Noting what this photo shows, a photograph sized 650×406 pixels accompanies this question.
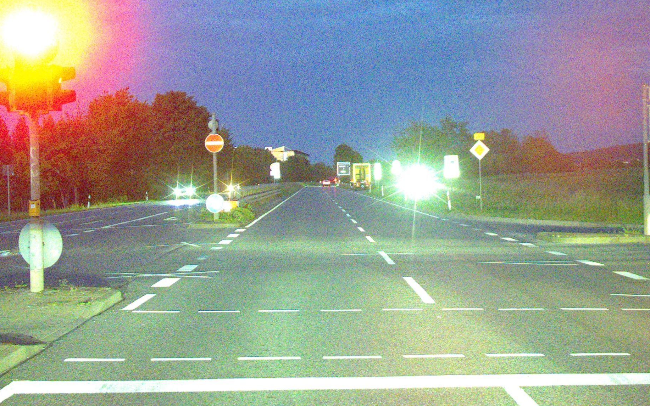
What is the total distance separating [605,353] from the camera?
34.7 ft

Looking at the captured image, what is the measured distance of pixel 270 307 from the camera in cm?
1434

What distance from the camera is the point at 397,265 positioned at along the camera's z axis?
2126 cm

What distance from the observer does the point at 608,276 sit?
19.4 meters

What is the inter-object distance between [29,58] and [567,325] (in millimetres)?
6912

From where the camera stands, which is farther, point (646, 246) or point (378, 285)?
point (646, 246)

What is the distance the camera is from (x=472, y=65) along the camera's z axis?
1954 inches

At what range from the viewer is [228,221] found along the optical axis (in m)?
37.8

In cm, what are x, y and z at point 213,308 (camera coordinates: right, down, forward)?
(-131, 123, 1430)

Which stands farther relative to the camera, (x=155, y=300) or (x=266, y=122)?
(x=266, y=122)

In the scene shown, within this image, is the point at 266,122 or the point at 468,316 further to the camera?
the point at 266,122

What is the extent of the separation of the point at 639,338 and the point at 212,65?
2881 cm

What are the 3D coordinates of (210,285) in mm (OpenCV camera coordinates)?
(-1644, 1183, 17442)

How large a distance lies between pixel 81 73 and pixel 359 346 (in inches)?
223

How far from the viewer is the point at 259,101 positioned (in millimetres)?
39055

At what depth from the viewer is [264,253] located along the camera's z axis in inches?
993

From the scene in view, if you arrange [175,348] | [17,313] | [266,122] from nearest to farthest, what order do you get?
[175,348] < [17,313] < [266,122]

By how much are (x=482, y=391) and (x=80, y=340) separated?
14.2 ft

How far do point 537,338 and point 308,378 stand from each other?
326 cm

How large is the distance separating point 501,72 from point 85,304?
37514 millimetres

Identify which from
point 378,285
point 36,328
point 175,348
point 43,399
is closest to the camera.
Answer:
point 43,399

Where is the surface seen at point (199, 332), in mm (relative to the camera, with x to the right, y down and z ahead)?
(-1246, 1277, 12074)

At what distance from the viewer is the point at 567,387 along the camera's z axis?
8.82 m
